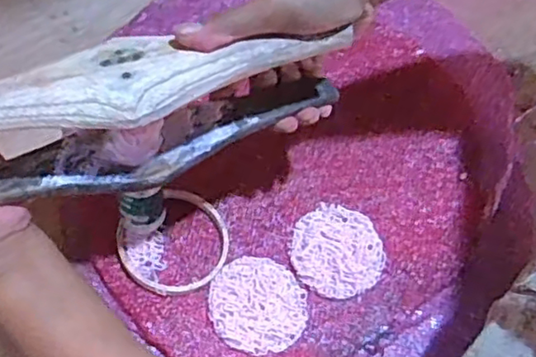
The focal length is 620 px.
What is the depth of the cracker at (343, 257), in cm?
50.1
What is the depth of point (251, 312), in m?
0.48
